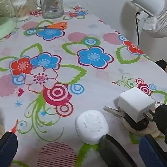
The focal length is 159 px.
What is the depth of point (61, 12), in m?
0.509
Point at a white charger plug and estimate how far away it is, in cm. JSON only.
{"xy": [136, 103], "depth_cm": 22.0}
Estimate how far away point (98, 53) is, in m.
0.365
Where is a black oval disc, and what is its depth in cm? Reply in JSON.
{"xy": [117, 157], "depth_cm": 17.0}
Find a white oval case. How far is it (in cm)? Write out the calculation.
Position in the image: (91, 126)
Edges: (77, 134), (106, 120)
Size in pixels = sqrt((106 - 77)**2 + (134 - 120)**2) = 32 px
Real size ~ 4.6 cm
Depth = focal length * real size / size in pixels = 159 * 4.6 / 32 = 22.9 cm
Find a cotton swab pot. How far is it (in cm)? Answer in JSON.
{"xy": [21, 9], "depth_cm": 49.5}
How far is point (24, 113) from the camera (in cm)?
26.2
